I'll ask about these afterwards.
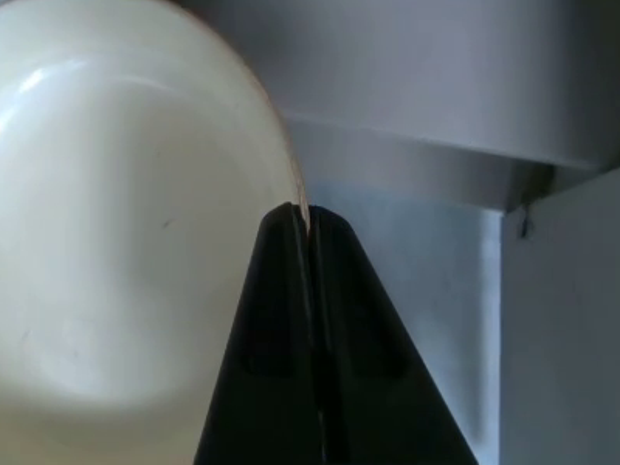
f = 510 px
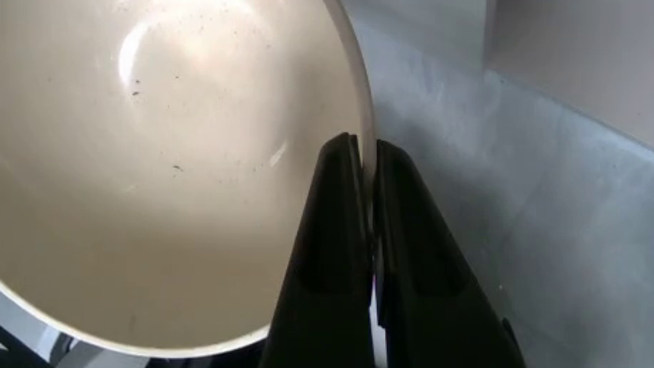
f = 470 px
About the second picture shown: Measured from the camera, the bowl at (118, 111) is 20.8 cm away.
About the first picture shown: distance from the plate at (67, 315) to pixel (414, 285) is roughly 67.9 cm
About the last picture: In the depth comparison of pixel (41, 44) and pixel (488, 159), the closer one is pixel (41, 44).
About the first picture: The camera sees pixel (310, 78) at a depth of 46.5 cm.
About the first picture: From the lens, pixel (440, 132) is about 44.7 cm away.
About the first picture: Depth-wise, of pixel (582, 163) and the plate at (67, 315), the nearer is the plate at (67, 315).
